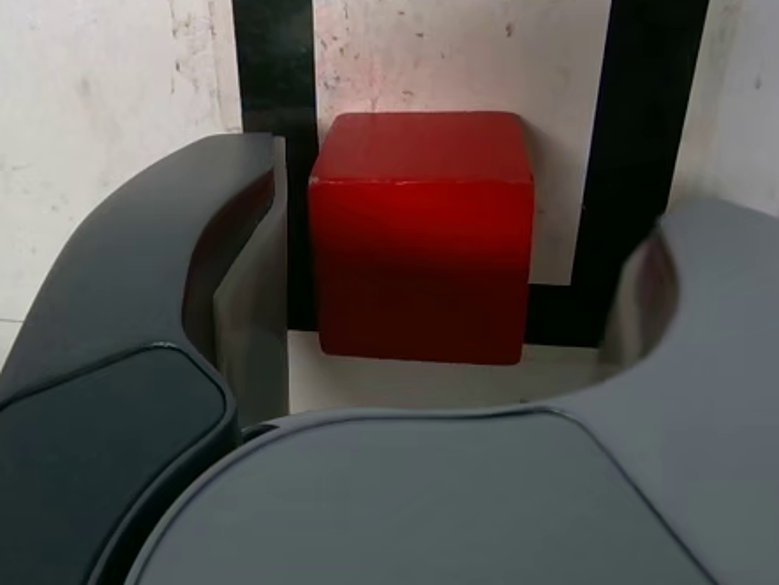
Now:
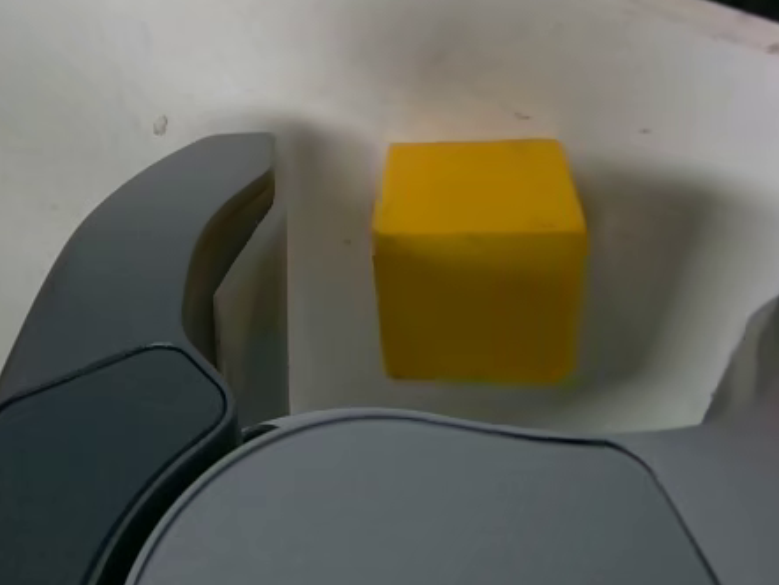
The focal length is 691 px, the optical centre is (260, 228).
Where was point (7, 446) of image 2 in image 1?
on the gripper
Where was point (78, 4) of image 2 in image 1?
out of view
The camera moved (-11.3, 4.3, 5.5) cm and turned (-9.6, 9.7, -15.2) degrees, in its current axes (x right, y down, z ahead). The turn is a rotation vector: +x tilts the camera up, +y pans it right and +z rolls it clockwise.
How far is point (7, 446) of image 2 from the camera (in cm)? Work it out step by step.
In image 1: it moves with the camera, so can't triangulate
Estimated depth ~ 6.8 cm
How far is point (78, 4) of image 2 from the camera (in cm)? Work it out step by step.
In image 1: out of view, so can't triangulate
Estimated depth ~ 16.2 cm
